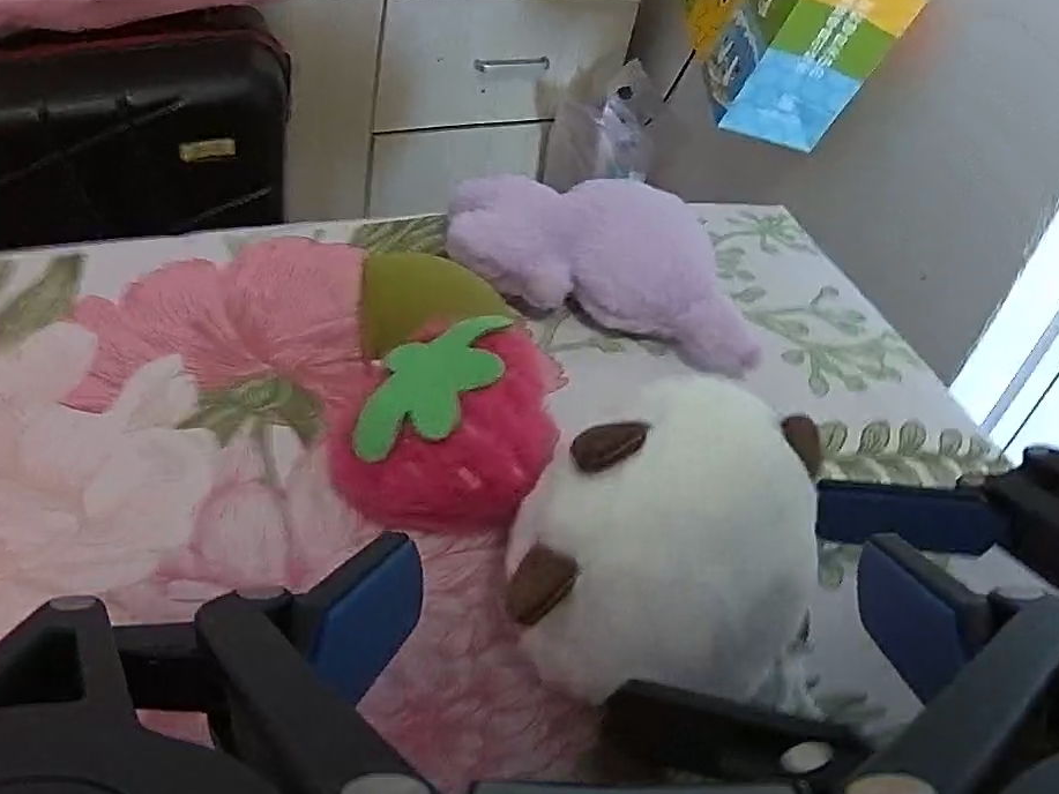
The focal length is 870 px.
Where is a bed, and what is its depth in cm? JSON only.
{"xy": [81, 429], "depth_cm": 21.8}
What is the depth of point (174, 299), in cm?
26.8
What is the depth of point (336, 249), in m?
0.311
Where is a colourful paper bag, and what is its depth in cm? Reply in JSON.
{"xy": [797, 16], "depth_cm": 65.9}
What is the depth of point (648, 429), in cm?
18.5
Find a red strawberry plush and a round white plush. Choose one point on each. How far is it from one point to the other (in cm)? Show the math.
Red strawberry plush: pixel (460, 436), depth: about 21.8 cm
Round white plush: pixel (681, 536), depth: about 17.4 cm
Gap in the image plane: about 5.7 cm
Depth gap = 21.8 - 17.4 = 4.4 cm
Distance = sqrt(gap in the image plane^2 + depth gap^2) = sqrt(5.7^2 + 4.4^2) = 7.2 cm
